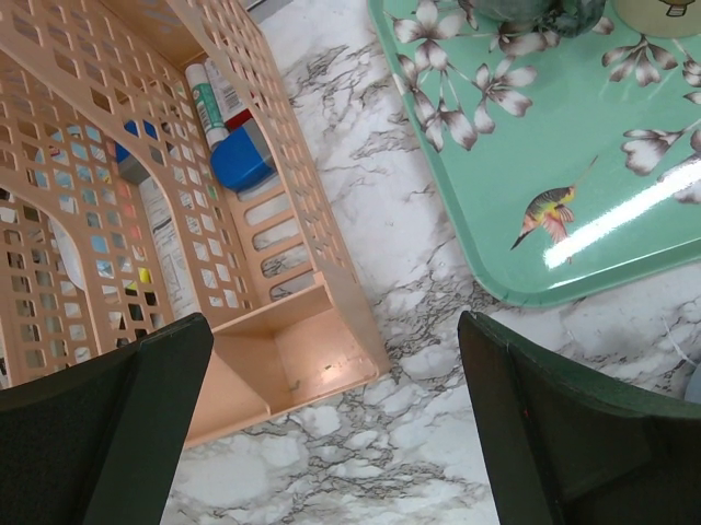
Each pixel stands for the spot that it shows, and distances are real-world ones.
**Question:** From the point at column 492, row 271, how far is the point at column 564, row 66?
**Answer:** approx 158 millimetres

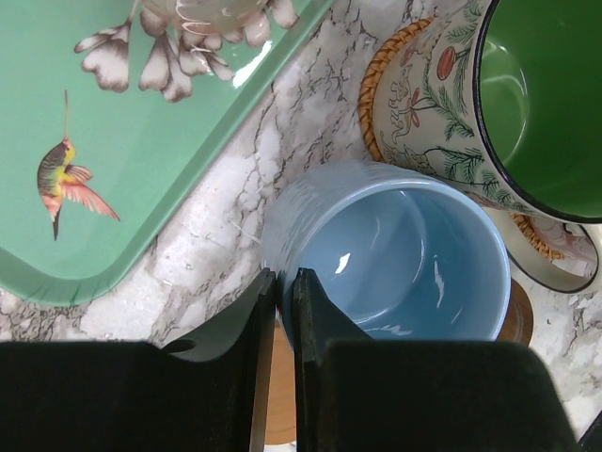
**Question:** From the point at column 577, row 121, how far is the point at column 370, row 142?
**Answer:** approx 109 millimetres

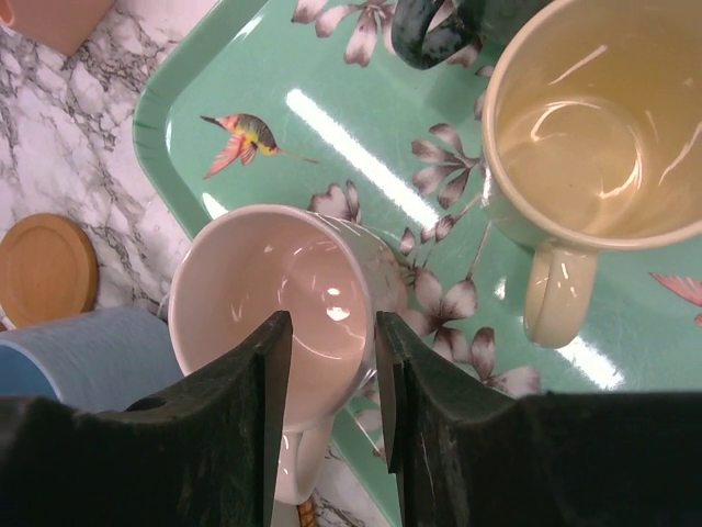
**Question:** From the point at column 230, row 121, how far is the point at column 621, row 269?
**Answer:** approx 233 millimetres

